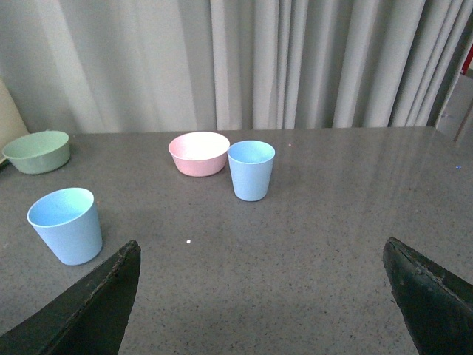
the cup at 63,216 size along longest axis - 0.102 metres
